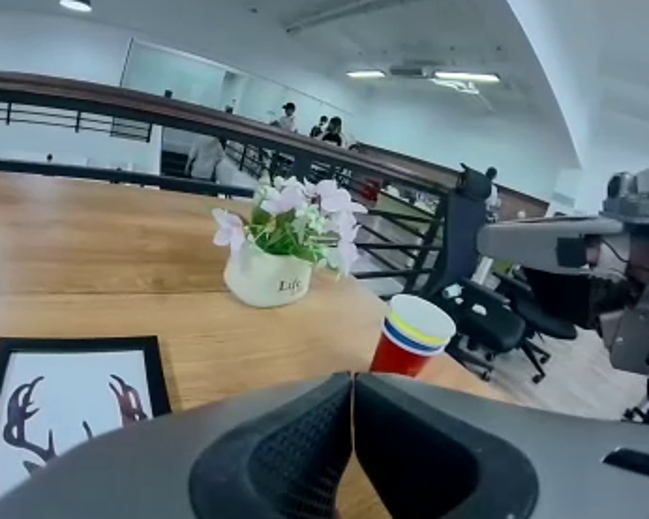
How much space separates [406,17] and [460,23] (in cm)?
85.4

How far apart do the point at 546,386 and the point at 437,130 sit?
468.8 centimetres

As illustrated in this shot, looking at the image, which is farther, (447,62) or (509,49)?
(447,62)

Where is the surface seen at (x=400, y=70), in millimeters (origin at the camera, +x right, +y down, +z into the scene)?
(1393, -3573, 4561)

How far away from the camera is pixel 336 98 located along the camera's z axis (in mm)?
5284

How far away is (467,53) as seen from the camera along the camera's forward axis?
3.536 m

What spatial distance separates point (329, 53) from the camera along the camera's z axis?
5.097 m

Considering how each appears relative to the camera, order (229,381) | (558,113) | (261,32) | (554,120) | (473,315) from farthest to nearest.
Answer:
(261,32)
(554,120)
(558,113)
(473,315)
(229,381)

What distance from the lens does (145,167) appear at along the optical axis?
3.711 metres

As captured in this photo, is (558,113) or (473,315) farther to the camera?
(558,113)

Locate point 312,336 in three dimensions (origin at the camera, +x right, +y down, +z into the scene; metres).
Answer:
(-0.017, 0.102, 0.370)

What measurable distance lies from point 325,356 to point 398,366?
3.63 inches

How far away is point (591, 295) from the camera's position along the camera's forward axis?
15.5 centimetres

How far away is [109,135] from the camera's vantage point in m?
3.754

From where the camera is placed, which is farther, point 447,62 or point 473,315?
point 447,62

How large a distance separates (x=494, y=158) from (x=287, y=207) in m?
5.173

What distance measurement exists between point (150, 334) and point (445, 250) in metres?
1.358

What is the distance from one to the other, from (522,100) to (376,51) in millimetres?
2938

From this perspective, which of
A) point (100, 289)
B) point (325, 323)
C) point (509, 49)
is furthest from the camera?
point (509, 49)

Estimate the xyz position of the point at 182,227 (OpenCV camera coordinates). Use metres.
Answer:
(-0.275, -0.059, 0.523)

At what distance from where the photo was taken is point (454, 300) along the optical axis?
139.3cm

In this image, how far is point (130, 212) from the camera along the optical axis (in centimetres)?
50.7

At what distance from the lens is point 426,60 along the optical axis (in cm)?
428.2
